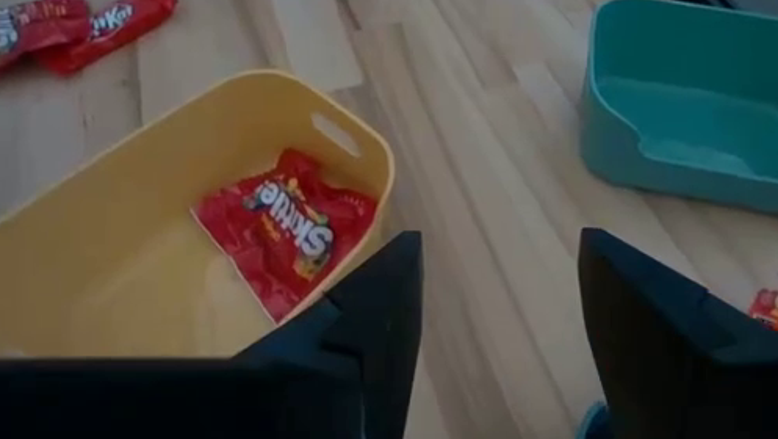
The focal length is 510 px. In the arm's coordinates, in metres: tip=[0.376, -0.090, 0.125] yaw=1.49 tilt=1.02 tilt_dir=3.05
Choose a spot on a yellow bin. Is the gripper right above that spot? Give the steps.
Yellow bin: pixel (30, 289)
Spot straight below the gripper: (460, 404)
Gap right in the picture ≈ -0.176 m
Gap up in the picture ≈ 0.034 m
Picture right, in the arm's axes = (cos(yaw), sin(yaw)) = (cos(1.49), sin(1.49)) = (0.081, 0.997)
Picture up, in the arm's axes = (-sin(yaw), cos(yaw)) = (-0.997, 0.081)
Move = gap right · picture right + gap up · picture up = -0.176 · (0.081, 0.997) + 0.034 · (-0.997, 0.081) = (-0.048, -0.173) m
New position = tip + move = (0.376, -0.090) + (-0.048, -0.173) = (0.328, -0.263) m
Distance to move = √((-0.048)² + (-0.173)²) = 0.180 m
Lined up (within 0.02 m)? 0.180 ≥ 0.02, so no
